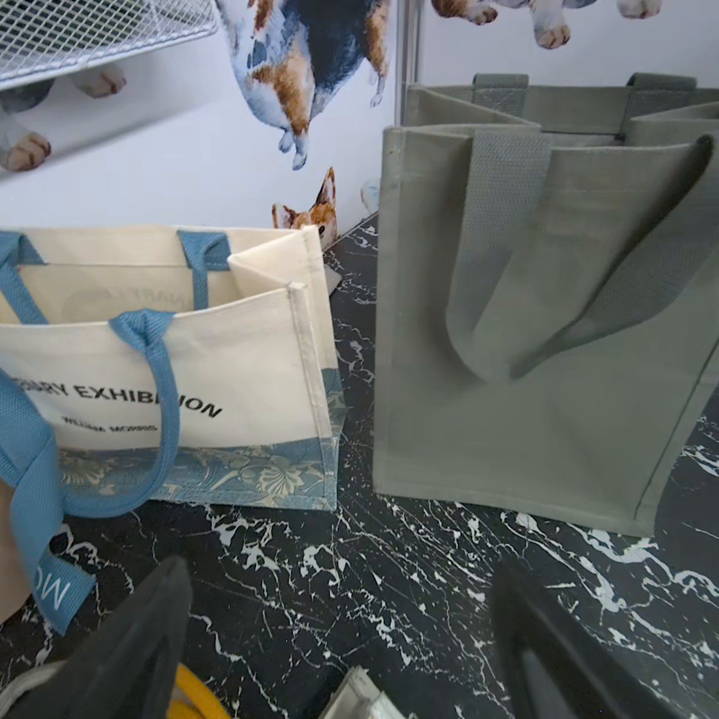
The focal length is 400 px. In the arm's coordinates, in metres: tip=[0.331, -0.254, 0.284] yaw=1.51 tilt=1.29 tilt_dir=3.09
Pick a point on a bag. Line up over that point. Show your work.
Bag: pixel (580, 271)
Spot straight below the gripper: below the image
Offset right in the image: about 0.145 m
Offset up in the image: about 0.174 m
Image right, in the arm's axes = (cos(yaw), sin(yaw)) = (cos(1.51), sin(1.51)) = (0.061, 0.998)
Image up, in the arm's axes = (-sin(yaw), cos(yaw)) = (-0.998, 0.061)
Move = offset right * image right + offset up * image up = 0.145 * (0.061, 0.998) + 0.174 * (-0.998, 0.061) = (-0.165, 0.155) m
Goal = tip + move = (0.331, -0.254) + (-0.165, 0.155) = (0.166, -0.099) m
Distance to move = sqrt((-0.165)^2 + 0.155^2) = 0.226 m
Lined up before the move (within 0.02 m)? 0.226 >= 0.02, so no
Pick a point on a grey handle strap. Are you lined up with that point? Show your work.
Grey handle strap: pixel (656, 271)
Spot straight below the gripper: below the image
Offset right in the image: about 0.180 m
Offset up in the image: about 0.162 m
Image right, in the arm's axes = (cos(yaw), sin(yaw)) = (cos(1.51), sin(1.51)) = (0.061, 0.998)
Image up, in the arm's axes = (-sin(yaw), cos(yaw)) = (-0.998, 0.061)
Move = offset right * image right + offset up * image up = 0.180 * (0.061, 0.998) + 0.162 * (-0.998, 0.061) = (-0.151, 0.190) m
Goal = tip + move = (0.331, -0.254) + (-0.151, 0.190) = (0.180, -0.064) m
Distance to move = sqrt((-0.151)^2 + 0.190^2) = 0.243 m
Lined up (within 0.02 m)? 0.243 >= 0.02, so no
